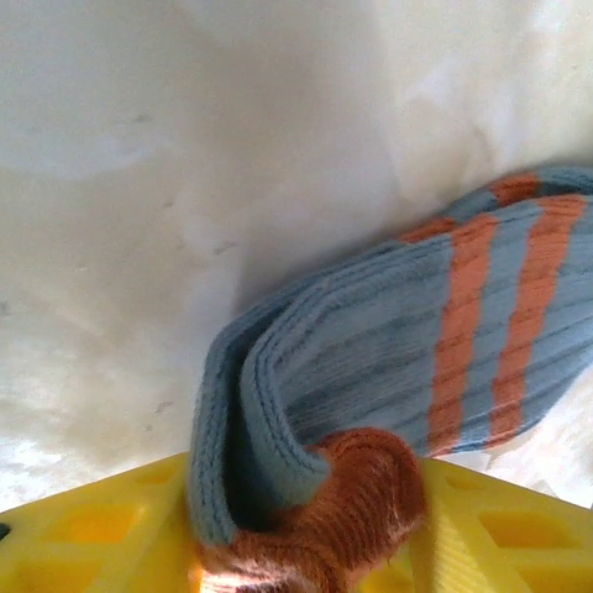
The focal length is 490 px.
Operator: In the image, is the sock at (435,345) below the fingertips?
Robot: No.
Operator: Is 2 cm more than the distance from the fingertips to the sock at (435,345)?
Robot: No.
